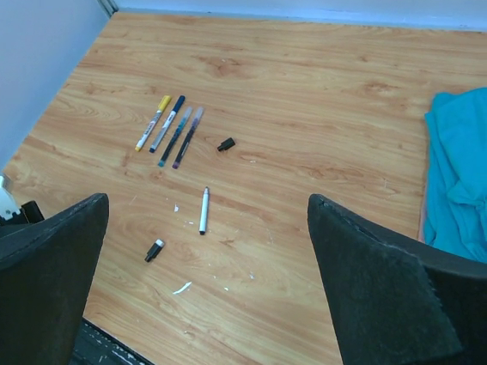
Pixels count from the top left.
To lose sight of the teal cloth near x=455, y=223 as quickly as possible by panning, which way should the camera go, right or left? Left
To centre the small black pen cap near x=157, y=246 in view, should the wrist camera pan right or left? Left
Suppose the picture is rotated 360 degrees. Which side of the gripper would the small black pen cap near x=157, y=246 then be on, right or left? Left
